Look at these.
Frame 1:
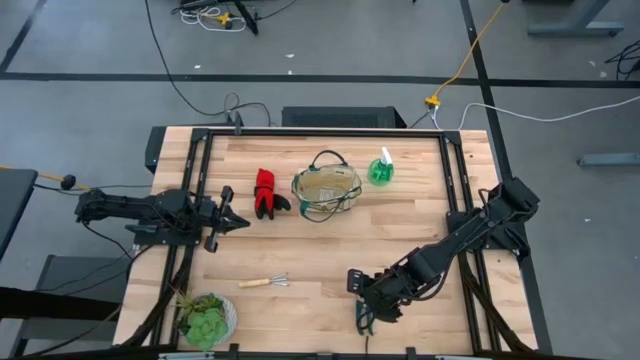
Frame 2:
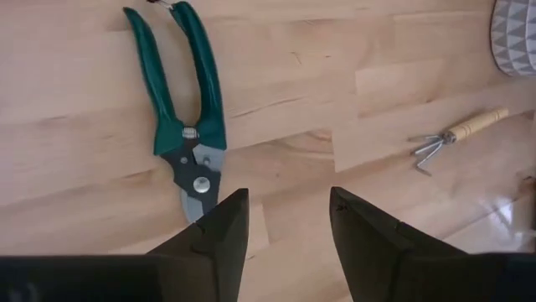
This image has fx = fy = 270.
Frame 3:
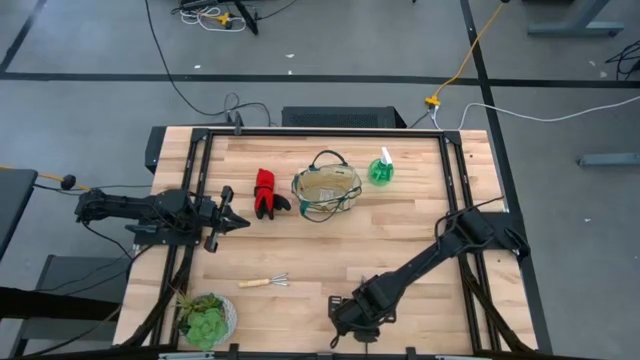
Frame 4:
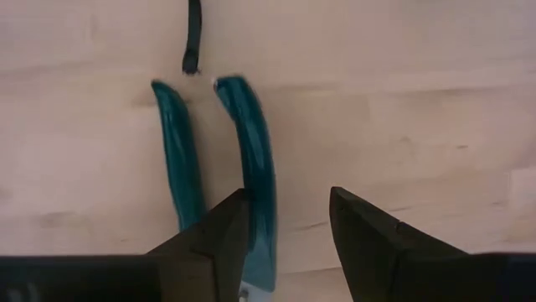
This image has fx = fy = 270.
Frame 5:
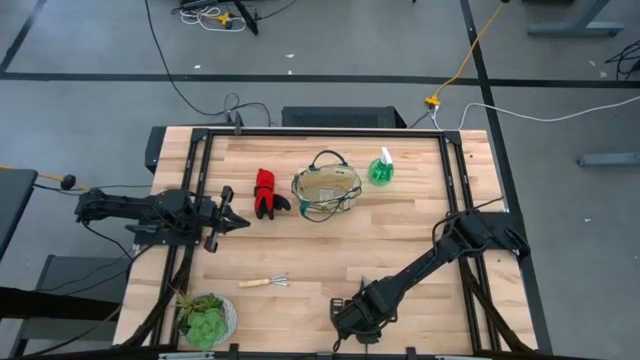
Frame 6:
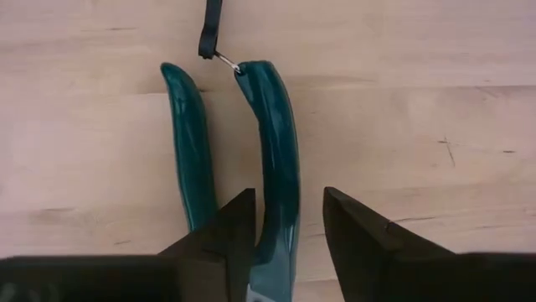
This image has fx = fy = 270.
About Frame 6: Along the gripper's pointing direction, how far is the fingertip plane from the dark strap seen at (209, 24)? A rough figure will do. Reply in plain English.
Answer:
Approximately 15 millimeters.
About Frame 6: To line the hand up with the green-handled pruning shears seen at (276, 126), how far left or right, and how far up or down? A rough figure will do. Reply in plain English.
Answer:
Needs 7 millimeters left and 31 millimeters up to point at the green-handled pruning shears seen at (276, 126).
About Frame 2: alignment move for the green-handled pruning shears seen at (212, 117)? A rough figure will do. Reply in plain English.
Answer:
47 millimeters left and 13 millimeters up, then it's aligned.
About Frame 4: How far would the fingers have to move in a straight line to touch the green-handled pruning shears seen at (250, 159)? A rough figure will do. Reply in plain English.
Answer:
It's 23 millimeters.
